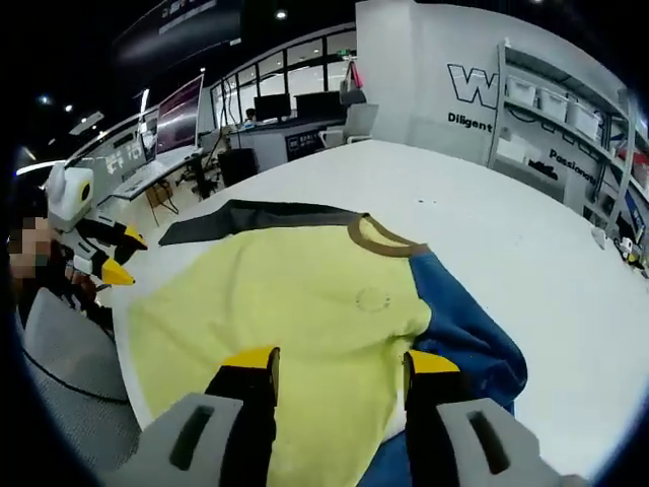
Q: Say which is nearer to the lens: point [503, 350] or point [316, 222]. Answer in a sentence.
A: In this photo, of point [503, 350] and point [316, 222], the one closer to the camera is point [503, 350].
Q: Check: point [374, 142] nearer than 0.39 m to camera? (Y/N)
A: N
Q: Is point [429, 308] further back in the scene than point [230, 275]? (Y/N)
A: N
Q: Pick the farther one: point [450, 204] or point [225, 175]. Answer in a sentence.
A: Out of point [450, 204] and point [225, 175], the one further from the camera is point [225, 175].
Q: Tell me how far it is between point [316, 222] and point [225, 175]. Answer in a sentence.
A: Measured in 3D, the distance from point [316, 222] to point [225, 175] is 2.518 m.
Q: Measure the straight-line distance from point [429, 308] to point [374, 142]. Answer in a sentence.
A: The segment joining point [429, 308] and point [374, 142] has a length of 0.974 m.
